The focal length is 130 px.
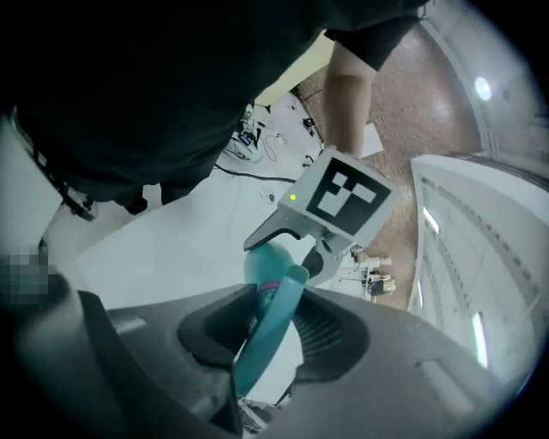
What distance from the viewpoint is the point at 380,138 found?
271.3 centimetres

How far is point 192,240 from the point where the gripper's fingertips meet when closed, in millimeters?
230

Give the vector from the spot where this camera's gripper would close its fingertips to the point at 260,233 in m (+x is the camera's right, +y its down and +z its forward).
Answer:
(-0.015, -0.034, 0.074)

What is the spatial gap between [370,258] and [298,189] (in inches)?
226.74

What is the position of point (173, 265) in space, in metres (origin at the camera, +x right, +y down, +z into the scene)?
(-0.208, 0.092, 0.215)

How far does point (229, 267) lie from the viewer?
0.989 feet

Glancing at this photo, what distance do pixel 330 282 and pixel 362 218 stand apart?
275.7cm

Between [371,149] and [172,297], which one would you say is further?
[371,149]

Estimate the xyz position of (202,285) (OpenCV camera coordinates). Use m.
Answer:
(-0.163, 0.143, 0.245)

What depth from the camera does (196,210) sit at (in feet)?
0.89

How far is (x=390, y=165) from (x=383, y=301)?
5.38 m

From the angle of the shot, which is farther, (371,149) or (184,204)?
(371,149)

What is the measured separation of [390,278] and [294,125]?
625.3 cm

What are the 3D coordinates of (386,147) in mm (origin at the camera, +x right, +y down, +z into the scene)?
(3134, -2063, 2734)

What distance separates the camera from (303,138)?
2700 mm

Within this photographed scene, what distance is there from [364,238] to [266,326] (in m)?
0.10

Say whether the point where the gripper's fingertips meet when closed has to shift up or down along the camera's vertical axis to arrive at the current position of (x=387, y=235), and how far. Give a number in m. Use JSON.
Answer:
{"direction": "down", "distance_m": 0.481}

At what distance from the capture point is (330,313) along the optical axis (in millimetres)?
67

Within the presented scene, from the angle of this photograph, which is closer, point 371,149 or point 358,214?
point 358,214

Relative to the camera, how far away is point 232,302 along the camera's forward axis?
71mm

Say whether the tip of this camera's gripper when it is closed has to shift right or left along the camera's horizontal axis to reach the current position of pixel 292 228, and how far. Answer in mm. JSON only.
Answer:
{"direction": "right", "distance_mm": 27}

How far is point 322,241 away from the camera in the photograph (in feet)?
0.49

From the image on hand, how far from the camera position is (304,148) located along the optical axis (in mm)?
2614

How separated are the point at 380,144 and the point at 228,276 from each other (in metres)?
4.55

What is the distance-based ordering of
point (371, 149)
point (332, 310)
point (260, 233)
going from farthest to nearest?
point (371, 149)
point (260, 233)
point (332, 310)

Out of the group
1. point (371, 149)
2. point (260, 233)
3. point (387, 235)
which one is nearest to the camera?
point (260, 233)

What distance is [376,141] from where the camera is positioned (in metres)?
2.80
